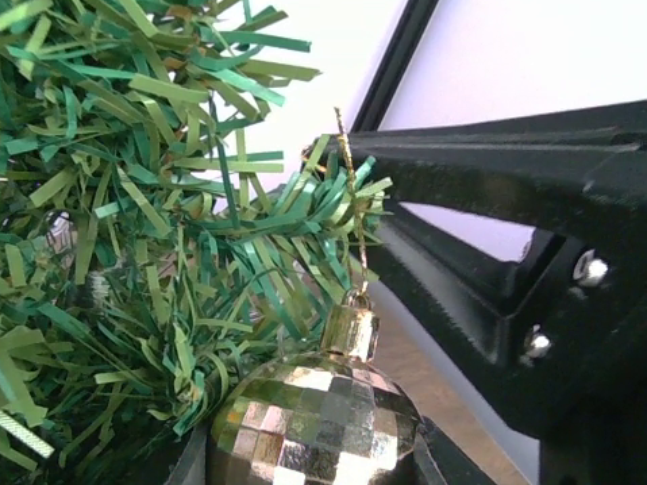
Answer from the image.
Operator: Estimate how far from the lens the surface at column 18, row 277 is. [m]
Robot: 0.073 m
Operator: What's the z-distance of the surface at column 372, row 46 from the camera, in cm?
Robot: 78.2 cm
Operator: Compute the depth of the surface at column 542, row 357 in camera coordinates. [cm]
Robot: 10.9 cm
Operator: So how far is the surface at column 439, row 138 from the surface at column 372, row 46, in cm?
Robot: 72.0 cm
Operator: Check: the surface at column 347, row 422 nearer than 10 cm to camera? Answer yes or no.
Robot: yes
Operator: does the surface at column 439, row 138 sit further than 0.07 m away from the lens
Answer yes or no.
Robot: yes
